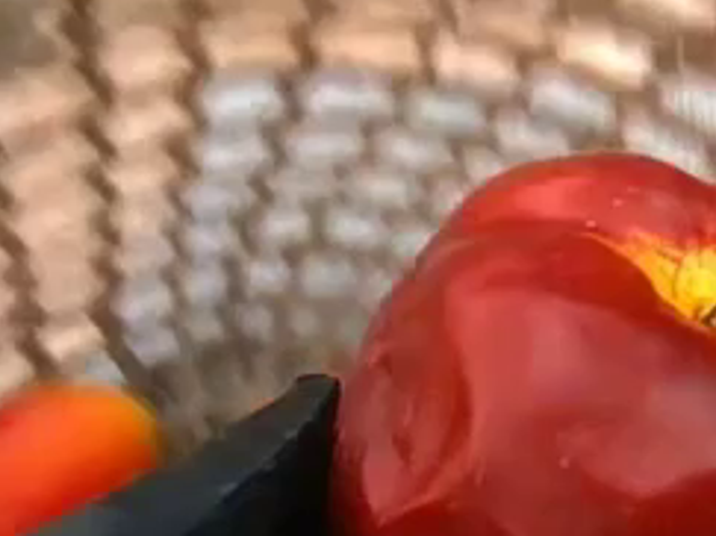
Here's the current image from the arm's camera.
Input: The point at [611, 460] to the point at [213, 496], how far in m? Round it. Tell me briefly.
Output: Just about 0.03 m.
Input: The point at [440, 122] to the point at [234, 437], how far in m? Round it. Tell me briefly.
Output: Just about 0.19 m.
Input: The point at [293, 19] to the point at [419, 452], how far in m? Round it. Tell me briefly.
Output: Just about 0.17 m.
Input: Distance from camera to the point at [611, 460]: does it exceed 0.1 m?
Output: No
Input: Tell me whether the point at [440, 122] is closer to the camera than the point at [360, 531].
Output: No
Input: Please tell me the depth of the point at [419, 452] as seen from the camera. Answer in m. Round it. Tell me briefly.
Output: Close to 0.08 m.
Input: Of the point at [293, 19] and the point at [213, 496], which sits deeper in the scene? Tell me briefly.
Output: The point at [293, 19].
Input: Tell me the distance between the camera and the point at [234, 437]. Answer in m. Round it. Tell me briefly.
Output: Maybe 0.09 m.
